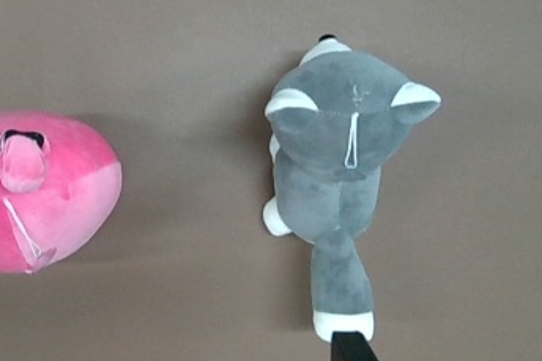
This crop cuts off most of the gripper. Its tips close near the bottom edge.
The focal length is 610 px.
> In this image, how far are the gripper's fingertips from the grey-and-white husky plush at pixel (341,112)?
Roughly 35.2 centimeters.
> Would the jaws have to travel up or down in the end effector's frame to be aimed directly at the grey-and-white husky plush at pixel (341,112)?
Up.
